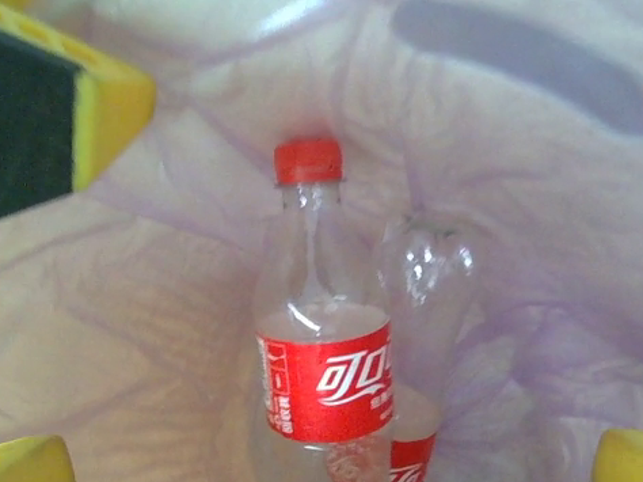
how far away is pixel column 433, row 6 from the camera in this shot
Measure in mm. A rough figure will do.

165 mm

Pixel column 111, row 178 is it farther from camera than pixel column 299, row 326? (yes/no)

no

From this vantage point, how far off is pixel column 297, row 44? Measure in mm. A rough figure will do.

181 mm

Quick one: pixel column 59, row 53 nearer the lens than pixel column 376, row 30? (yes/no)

yes

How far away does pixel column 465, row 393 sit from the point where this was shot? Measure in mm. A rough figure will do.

377 mm

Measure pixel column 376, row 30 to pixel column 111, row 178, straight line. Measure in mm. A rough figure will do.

110 mm

